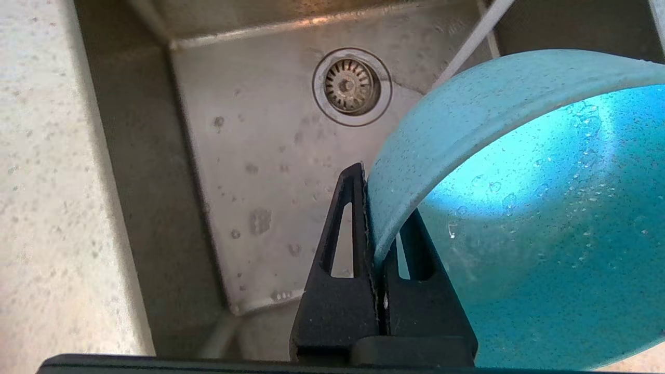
The drain strainer near [351, 86] is approximately 11.7 cm in width.
In camera coordinates, the drain strainer near [351, 86] has a depth of 50.0 cm.
